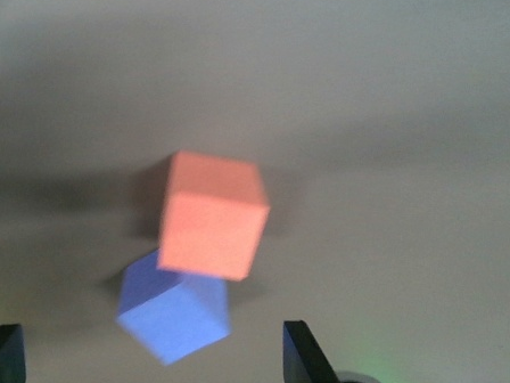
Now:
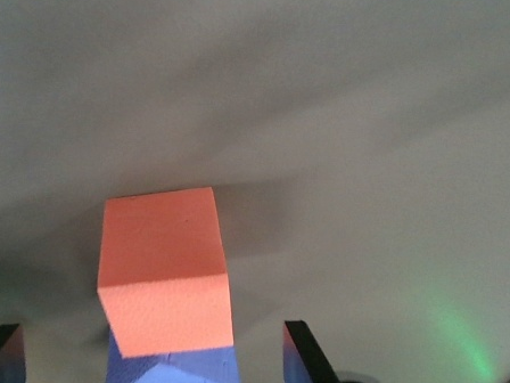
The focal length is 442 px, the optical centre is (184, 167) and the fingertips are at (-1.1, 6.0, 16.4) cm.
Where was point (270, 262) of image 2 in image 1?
[273, 244]
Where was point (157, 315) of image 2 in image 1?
[204, 228]
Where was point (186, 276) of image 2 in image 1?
[237, 200]
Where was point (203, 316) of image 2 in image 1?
[235, 240]
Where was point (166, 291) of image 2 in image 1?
[219, 208]
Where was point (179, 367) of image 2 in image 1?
[192, 295]
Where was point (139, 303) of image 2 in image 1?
[196, 211]
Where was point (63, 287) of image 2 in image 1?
[105, 223]
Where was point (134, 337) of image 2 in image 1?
[178, 245]
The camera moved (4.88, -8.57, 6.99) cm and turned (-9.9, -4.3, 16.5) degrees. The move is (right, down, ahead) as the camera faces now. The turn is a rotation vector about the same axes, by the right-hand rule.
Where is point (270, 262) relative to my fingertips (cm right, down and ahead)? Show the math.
Same point in image 1: (273, 244)
Lens distortion: small
Corrected for the turn = (273, 244) rotated by (9.9, 4.3, -16.5) degrees = (314, 135)
Disparity in y = 135 − 262 = -127 px
Pixels from centre = 135 − 167 = -32 px
Depth = (focal length × move down − pixels from centre × move ahead) / disparity = (442 × (-8.57) − (-32) × 6.99) / (-127) = (-3787.94 − (-223.68)) / (-127) = -3564.26 / (-127) = 28.1 cm
Right of the camera = (x − centre x) × depth / focal length = (270 − 184) × 28.1 / 442 = 5.5 cm
Down from the camera = (y − centre y) × depth / focal length = (262 − 167) × 28.1 / 442 = 6.0 cm
From the fingertips = (right, down, depth) − fingertips = (5.5, 6.0, 28.1) − (-1.1, 6.0, 16.4) = (6.6, 0.0, 11.7) cm
Between the fingers? no
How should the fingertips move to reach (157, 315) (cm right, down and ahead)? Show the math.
Same point in image 1: (204, 228)
Lens distortion: small
Corrected for the turn = (204, 228) rotated by (9.9, 4.3, -16.5) degrees = (242, 139)
Disparity in y = 139 − 315 = -176 px
Pixels from centre = 139 − 167 = -28 px
Depth = (focal length × move down − pixels from centre × move ahead) / disparity = (442 × (-8.57) − (-28) × 6.99) / (-176) = (-3787.94 − (-195.72)) / (-176) = -3592.22 / (-176) = 20.4 cm
Right of the camera = (x − centre x) × depth / focal length = (157 − 184) × 20.4 / 442 = -1.2 cm
Down from the camera = (y − centre y) × depth / focal length = (315 − 167) × 20.4 / 442 = 6.8 cm
From the fingertips = (right, down, depth) − fingertips = (-1.2, 6.8, 20.4) − (-1.1, 6.0, 16.4) = (-0.1, 0.8, 4.0) cm
Between the fingers? no
